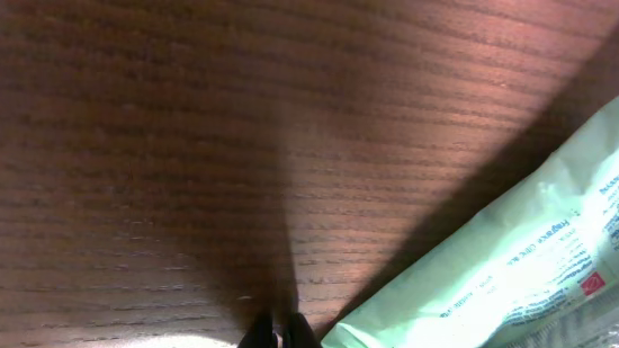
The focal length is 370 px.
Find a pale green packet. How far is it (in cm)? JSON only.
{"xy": [538, 253], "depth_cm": 8.7}
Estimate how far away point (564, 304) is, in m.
0.094
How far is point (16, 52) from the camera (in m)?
0.057
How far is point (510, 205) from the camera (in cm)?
8.9
